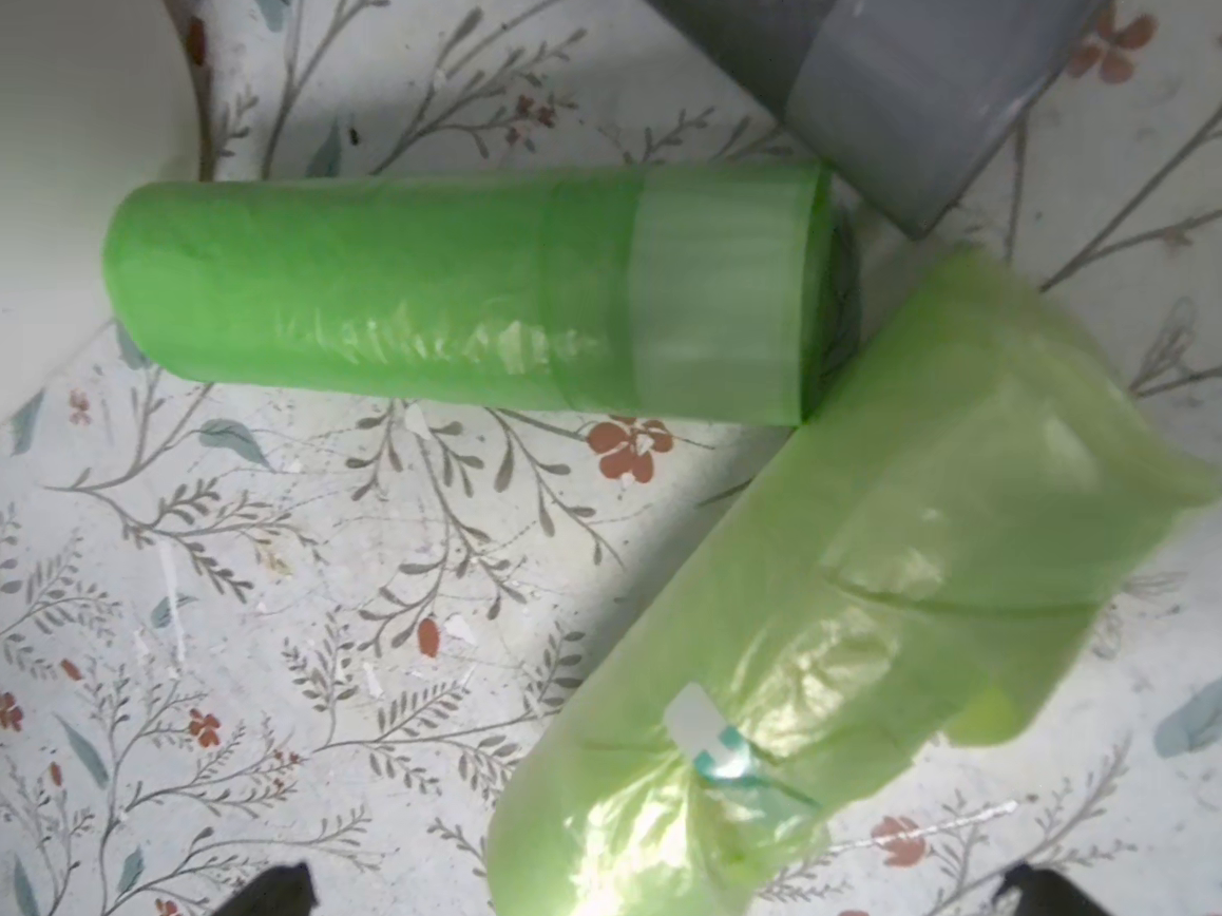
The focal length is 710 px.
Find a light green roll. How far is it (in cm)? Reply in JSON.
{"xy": [878, 612], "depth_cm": 10.5}
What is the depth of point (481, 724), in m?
0.20
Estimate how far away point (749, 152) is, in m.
0.14
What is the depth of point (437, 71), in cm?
15.9
